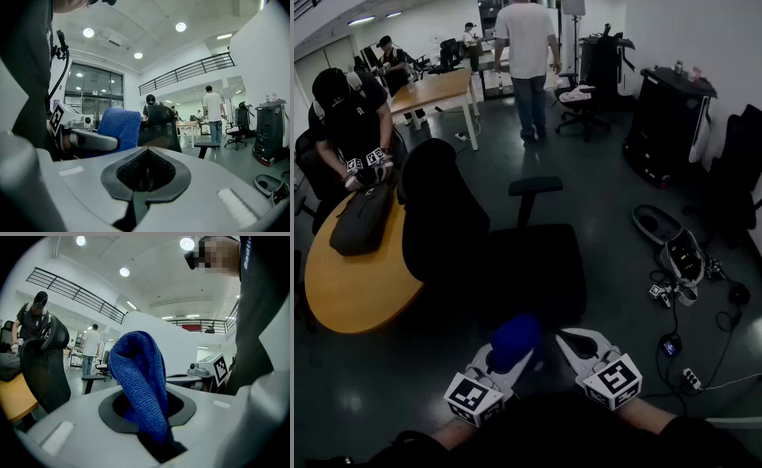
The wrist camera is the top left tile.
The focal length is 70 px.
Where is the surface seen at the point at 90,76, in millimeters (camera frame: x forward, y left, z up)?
(3484, 3293, 2236)

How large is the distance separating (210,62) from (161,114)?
4.30 m

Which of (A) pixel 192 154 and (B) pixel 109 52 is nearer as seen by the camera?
(A) pixel 192 154

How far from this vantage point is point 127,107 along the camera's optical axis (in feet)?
16.24

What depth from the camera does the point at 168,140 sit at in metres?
0.65

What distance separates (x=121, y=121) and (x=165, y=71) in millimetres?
5006

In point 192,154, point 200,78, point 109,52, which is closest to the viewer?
point 192,154

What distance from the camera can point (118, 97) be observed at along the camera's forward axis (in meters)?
4.73

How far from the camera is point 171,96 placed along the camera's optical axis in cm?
455.9

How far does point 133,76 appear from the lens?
17.363ft

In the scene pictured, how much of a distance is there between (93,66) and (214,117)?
637.5 centimetres

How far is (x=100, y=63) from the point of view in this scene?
3548mm

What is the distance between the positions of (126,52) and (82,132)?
5503mm

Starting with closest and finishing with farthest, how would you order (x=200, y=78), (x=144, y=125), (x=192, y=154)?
(x=144, y=125), (x=192, y=154), (x=200, y=78)

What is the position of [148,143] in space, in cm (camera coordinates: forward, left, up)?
(51.1, -2.1, -19.8)

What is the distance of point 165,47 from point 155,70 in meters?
1.66

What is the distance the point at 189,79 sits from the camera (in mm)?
3094

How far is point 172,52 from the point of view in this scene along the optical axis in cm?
341.7

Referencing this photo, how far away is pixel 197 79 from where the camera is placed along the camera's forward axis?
280.7 cm

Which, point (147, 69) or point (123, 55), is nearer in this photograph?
point (123, 55)

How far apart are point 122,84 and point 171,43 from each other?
164.61 inches

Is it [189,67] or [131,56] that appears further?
[131,56]

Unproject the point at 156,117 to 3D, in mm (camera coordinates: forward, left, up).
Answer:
(561, -88, -8)
